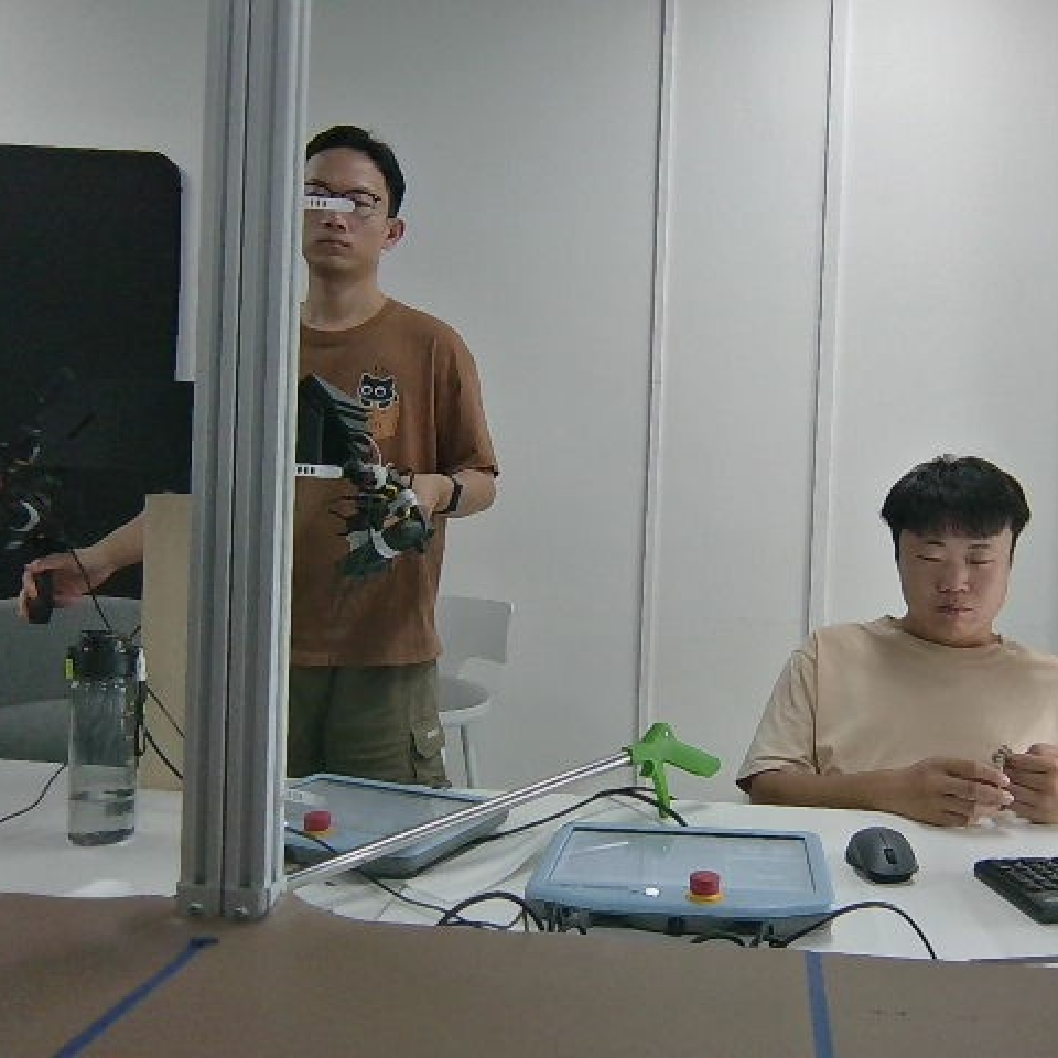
Prompt: How far is the bottle from me, looking through this camera (millimetres)?
Response: Depth: 1142 mm.

Prompt: Guess the length of the bottle. I need it in millimetres.
Response: I'd guess 239 mm.

